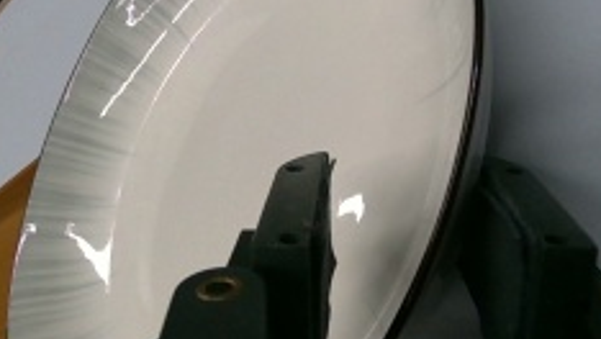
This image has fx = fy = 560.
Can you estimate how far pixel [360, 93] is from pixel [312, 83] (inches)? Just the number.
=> 1.0
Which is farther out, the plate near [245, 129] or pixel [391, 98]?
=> plate near [245, 129]
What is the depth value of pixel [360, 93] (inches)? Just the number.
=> 5.2
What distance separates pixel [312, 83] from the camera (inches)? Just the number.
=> 6.1
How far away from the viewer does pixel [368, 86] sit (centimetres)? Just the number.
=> 13.0
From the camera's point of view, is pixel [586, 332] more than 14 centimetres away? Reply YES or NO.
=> NO
